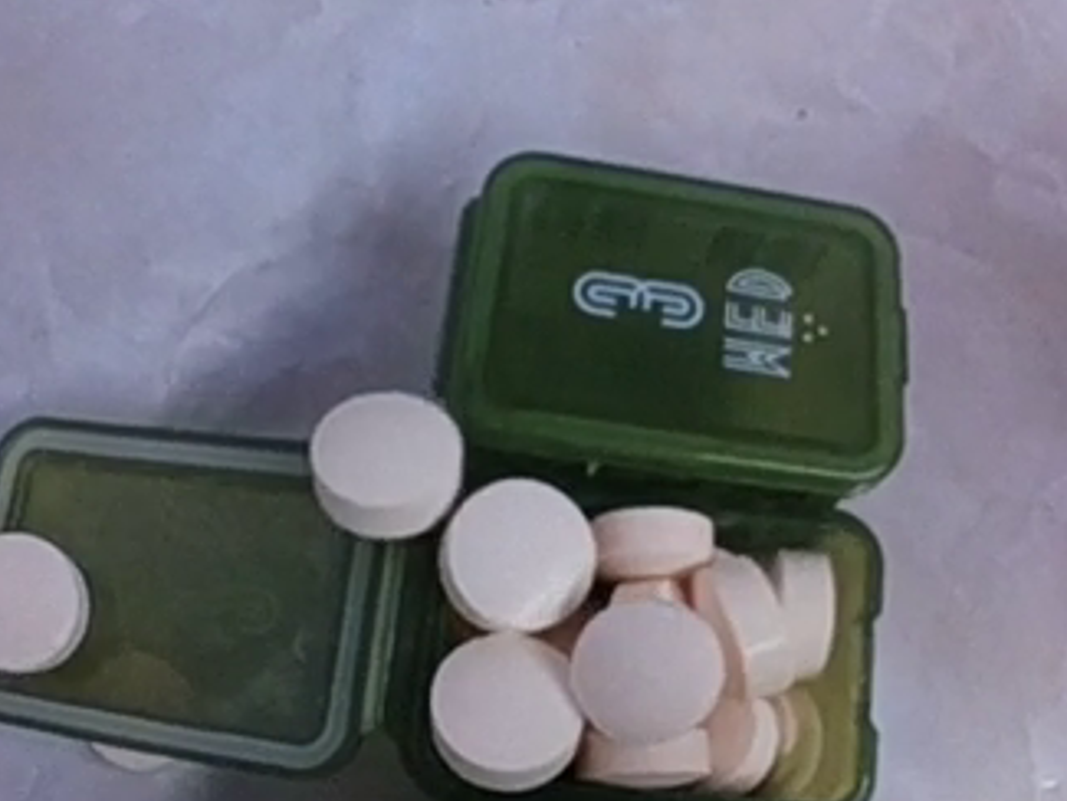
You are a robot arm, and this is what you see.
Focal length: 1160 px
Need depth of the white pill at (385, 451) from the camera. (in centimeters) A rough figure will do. 9 centimeters
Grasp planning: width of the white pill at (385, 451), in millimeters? 12 millimeters
